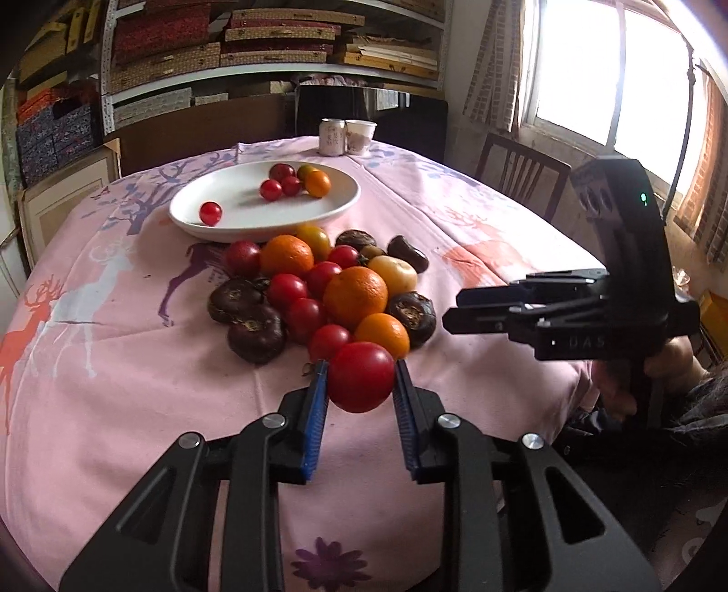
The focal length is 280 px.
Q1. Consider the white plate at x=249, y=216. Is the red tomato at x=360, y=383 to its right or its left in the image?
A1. Right

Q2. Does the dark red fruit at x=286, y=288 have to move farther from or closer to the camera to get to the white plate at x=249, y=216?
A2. Farther

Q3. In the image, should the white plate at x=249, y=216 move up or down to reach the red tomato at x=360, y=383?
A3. Down

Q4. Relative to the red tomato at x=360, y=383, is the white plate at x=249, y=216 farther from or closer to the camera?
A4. Farther

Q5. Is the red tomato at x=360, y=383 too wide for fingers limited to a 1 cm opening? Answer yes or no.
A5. Yes

